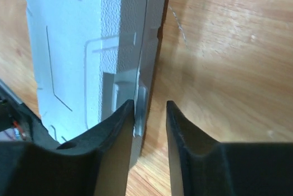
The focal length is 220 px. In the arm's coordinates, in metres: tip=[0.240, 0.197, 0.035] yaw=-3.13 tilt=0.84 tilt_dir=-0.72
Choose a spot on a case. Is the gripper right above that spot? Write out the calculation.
Case: pixel (77, 28)
Spot straight below the gripper: (171, 94)
Gap right in the image ~ -0.037 m
Gap up in the image ~ 0.051 m
Image right, in the arm's axes = (cos(yaw), sin(yaw)) = (cos(-3.13), sin(-3.13)) = (-1.000, -0.012)
Image up, in the arm's axes = (-sin(yaw), cos(yaw)) = (0.012, -1.000)
Move = gap right * image right + gap up * image up = -0.037 * (-1.000, -0.012) + 0.051 * (0.012, -1.000) = (0.038, -0.051) m
Target = tip + move = (0.240, 0.197) + (0.038, -0.051) = (0.278, 0.146) m
Length of the move = sqrt(0.038**2 + (-0.051)**2) = 0.064 m
Lined up (within 0.02 m)? 0.064 >= 0.02, so no
